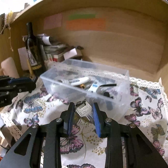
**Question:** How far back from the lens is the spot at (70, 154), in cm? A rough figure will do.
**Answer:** Around 12 cm.

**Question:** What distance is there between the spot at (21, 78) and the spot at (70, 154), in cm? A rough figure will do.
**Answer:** I get 20 cm.

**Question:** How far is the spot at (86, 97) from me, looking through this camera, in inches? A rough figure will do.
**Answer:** The spot at (86, 97) sits about 7 in away.

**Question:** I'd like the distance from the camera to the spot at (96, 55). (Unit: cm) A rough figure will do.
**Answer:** That's 39 cm.

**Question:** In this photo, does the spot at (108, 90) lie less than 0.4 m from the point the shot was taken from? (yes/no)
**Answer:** yes

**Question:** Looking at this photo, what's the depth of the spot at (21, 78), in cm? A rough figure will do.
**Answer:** Approximately 14 cm.

